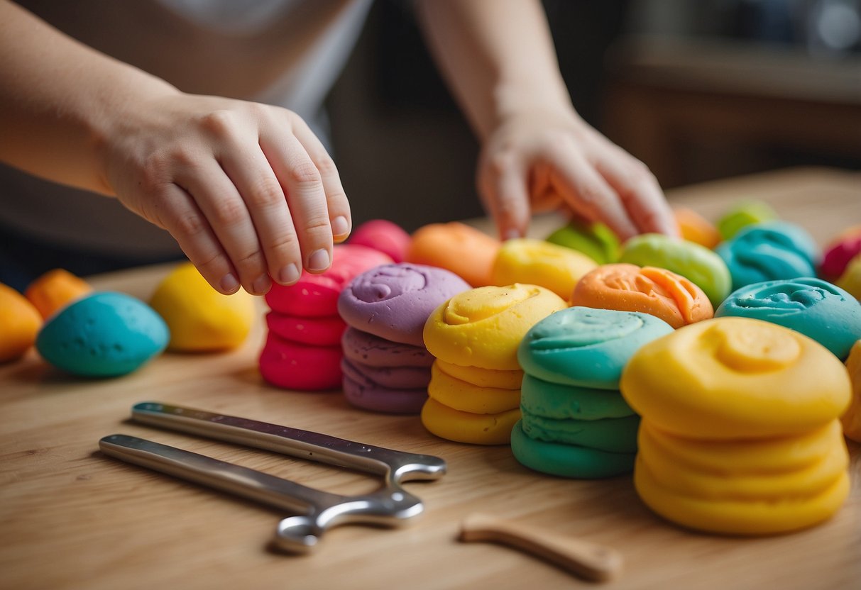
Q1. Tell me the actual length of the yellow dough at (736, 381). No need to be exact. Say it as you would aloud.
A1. eight centimetres

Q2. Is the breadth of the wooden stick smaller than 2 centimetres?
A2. yes

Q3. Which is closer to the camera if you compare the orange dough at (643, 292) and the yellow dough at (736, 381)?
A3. the yellow dough

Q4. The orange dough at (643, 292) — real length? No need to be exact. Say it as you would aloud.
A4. six centimetres

